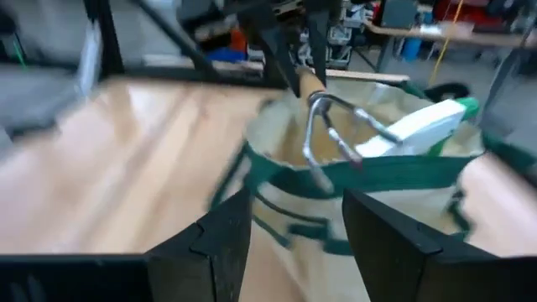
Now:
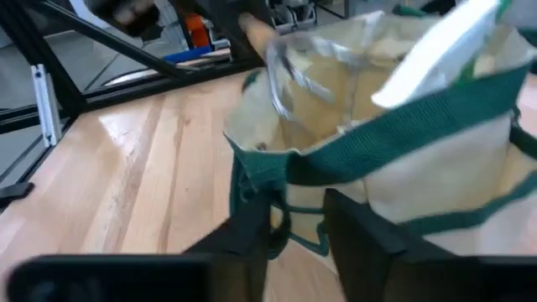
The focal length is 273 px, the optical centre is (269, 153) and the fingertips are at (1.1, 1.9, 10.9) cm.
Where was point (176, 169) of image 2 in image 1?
[184, 153]
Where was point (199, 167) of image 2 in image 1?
[203, 158]
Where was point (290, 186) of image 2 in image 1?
[276, 188]
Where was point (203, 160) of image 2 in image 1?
[209, 153]
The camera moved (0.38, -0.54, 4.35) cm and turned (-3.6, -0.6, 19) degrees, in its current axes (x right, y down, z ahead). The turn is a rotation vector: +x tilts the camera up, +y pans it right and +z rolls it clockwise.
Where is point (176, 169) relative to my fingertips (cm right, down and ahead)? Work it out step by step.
Match in image 1: (184, 153)
Lens distortion: small
Corrected for the turn = (184, 153) rotated by (3.6, 0.6, -19) degrees = (189, 163)
Disparity in x = 189 - 176 = 13 px
Pixels from centre = 189 - 269 = -80 px
Depth = (focal length * move right - pixels from centre * move ahead) / disparity = (273 * 0.38 - (-80) * 4.35) / 13 = (103.74 - (-348)) / 13 = 451.74 / 13 = 34.7 cm
Right of the camera = (x - centre x) * depth / focal length = (176 - 269) * 34.7 / 273 = -11.8 cm
Down from the camera = (y - centre y) * depth / focal length = (169 - 153) * 34.7 / 273 = 2.0 cm
From the fingertips = (right, down, depth) - fingertips = (-11.8, 2.0, 34.7) - (1.1, 1.9, 10.9) = (-12.9, 0.1, 23.8) cm
If I closed now, would that point be between the fingertips? no
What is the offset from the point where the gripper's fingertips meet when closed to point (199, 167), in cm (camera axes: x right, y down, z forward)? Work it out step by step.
Match in image 1: (203, 158)
Lens distortion: small
Corrected for the turn = (203, 158) rotated by (3.6, 0.6, -19) degrees = (208, 162)
Disparity in x = 208 - 199 = 9 px, too small to triangulate
Estimated depth: about 33.9 cm
Right of the camera = (x - centre x) * depth / focal length = (199 - 269) * 33.9 / 273 = -8.7 cm
Down from the camera = (y - centre y) * depth / focal length = (167 - 153) * 33.9 / 273 = 1.7 cm
From the fingertips = (right, down, depth) - fingertips = (-8.7, 1.7, 33.9) - (1.1, 1.9, 10.9) = (-9.8, -0.2, 23.0) cm
If I closed now, would that point be between the fingertips? no
